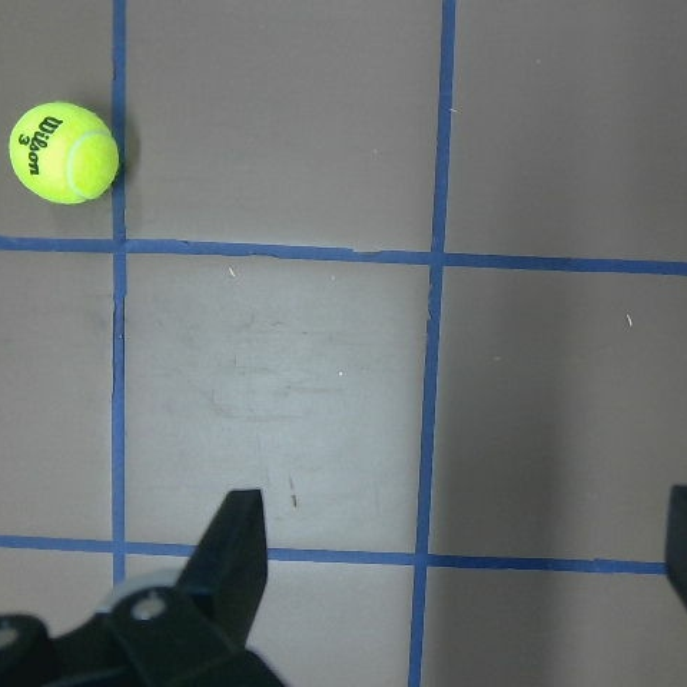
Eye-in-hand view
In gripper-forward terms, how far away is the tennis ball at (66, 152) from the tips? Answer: 303 millimeters more.
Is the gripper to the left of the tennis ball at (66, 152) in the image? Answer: No
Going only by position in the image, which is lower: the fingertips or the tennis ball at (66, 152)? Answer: The fingertips are lower in the image.
